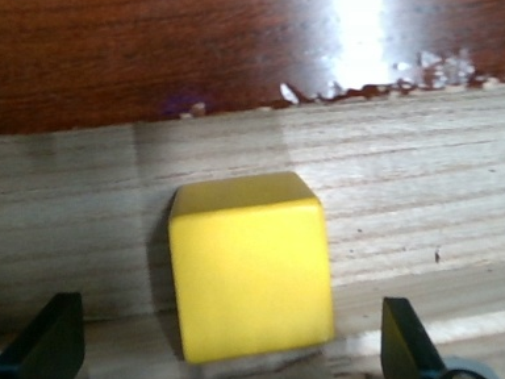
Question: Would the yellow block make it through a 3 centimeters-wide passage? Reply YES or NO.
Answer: NO

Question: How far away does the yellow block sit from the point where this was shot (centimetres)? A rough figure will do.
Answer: about 16 centimeters

